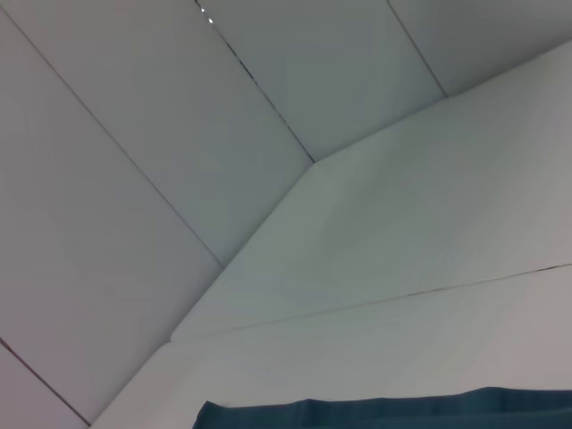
Q1. Distance of the spot at pixel (325,321) relative to the spot at pixel (89,89), in centimeters?
A1. 68.1 centimeters

Q2. Distance of the spot at pixel (459,390) relative to the spot at pixel (99,157), in centimeters?
A2. 82.3 centimeters

Q3. Distance of the spot at pixel (388,258) relative to the spot at pixel (101,84), in centimeters?
A3. 69.0 centimeters

Q4. Which is the far one, the spot at pixel (81,147) or the spot at pixel (325,321)?
A4. The spot at pixel (81,147)

Q5. What's the z-distance of the spot at pixel (99,157) from the camera, in centimeters?
A5. 103.4 centimeters

Q6. Guess how far the spot at pixel (388,258) is from the lens. Use centimeters.
A6. 68.4 centimeters

Q7. From where this photo was taken, how far away is the spot at pixel (89,89), in centimeters?
A7. 104.1 centimeters

Q8. What's the range from the camera to the spot at pixel (459,390), in centimeters?
A8. 42.3 centimeters

